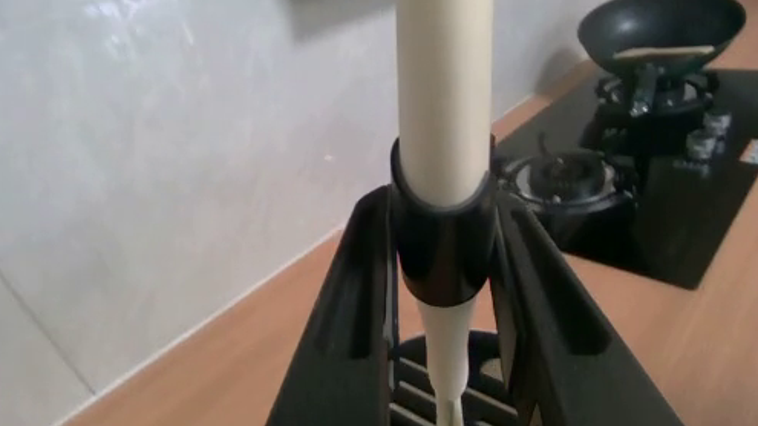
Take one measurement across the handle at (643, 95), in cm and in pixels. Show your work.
Actual size: about 8.2 cm
Opposite edges: (640, 115), (648, 65)
Size in the image = sqrt((648 - 640)^2 + (115 - 65)^2) = 51 px
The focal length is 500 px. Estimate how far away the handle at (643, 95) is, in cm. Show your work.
Depth = focal length * actual size / size in the image = 500 * 8.2 / 51 = 80.4 cm
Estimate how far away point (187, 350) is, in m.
0.63
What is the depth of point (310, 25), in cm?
69.7
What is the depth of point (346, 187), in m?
0.83
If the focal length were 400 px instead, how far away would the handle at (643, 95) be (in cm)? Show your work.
Depth = focal length * actual size / size in the image = 400 * 8.2 / 51 = 64.3 cm
